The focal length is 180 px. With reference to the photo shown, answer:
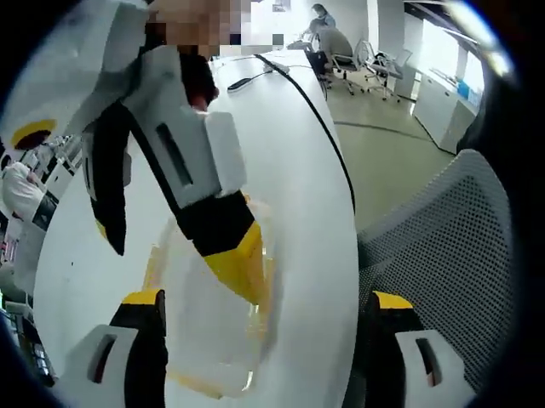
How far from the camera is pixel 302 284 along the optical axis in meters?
0.186

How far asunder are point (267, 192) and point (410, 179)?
163.9cm

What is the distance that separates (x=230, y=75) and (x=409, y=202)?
89.7 centimetres

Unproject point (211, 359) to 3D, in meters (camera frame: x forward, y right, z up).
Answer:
(0.145, -0.067, -0.170)

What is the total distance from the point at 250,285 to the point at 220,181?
0.052m

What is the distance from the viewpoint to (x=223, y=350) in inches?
5.94

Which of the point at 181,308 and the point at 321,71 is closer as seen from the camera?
the point at 181,308

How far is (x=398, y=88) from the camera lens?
2.155m

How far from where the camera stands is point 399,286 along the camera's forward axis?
0.475ft

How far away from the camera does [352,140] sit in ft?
5.127

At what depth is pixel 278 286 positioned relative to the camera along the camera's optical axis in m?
0.188

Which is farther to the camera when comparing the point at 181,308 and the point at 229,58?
the point at 229,58

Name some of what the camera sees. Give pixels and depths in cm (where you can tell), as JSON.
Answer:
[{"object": "white table", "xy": [281, 153], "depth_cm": 30.1}, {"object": "container", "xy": [217, 331], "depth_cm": 16.4}, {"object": "yellow latch", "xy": [266, 289]}, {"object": "grey mesh chair", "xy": [443, 246]}, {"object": "black cable", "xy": [331, 140]}]

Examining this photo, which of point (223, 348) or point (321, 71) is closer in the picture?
point (223, 348)

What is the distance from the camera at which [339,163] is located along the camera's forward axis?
27.5 centimetres

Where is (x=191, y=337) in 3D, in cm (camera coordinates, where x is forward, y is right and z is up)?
(16.0, -9.4, -15.1)

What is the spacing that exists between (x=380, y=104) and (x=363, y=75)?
1667 mm

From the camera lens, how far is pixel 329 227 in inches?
8.62
